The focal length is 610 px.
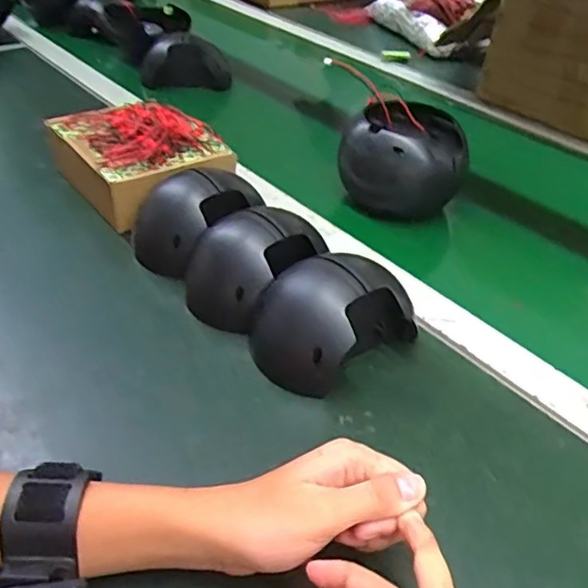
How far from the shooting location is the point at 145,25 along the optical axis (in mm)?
908

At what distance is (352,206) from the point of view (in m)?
0.659

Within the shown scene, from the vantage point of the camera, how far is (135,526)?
291mm

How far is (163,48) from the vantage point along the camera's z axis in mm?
839

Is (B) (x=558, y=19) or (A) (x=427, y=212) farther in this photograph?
(B) (x=558, y=19)

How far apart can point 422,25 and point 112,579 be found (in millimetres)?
1060

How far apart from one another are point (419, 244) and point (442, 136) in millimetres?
123

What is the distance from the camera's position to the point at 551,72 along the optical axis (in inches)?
33.61

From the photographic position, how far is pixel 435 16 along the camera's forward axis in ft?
3.579

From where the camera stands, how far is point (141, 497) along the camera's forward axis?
0.992 ft

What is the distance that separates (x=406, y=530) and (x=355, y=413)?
0.131 meters

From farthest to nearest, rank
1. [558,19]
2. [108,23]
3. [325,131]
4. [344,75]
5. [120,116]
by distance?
[344,75], [325,131], [108,23], [558,19], [120,116]

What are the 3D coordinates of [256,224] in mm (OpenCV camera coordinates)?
(-30, -55, 488)

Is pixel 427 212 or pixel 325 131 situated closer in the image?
pixel 427 212

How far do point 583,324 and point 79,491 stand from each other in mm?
817

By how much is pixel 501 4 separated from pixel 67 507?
2.876 feet

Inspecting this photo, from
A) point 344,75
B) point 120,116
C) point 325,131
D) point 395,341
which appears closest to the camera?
point 395,341

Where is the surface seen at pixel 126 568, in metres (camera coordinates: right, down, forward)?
(-0.082, 0.135, 0.301)

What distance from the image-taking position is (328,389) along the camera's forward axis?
0.429m

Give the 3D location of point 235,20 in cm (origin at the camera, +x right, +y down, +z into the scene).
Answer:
(-11.3, -52.4, 117.5)

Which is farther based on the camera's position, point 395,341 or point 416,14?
point 416,14

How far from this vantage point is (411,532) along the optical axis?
28.8cm

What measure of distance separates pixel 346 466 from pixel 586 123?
0.718 m
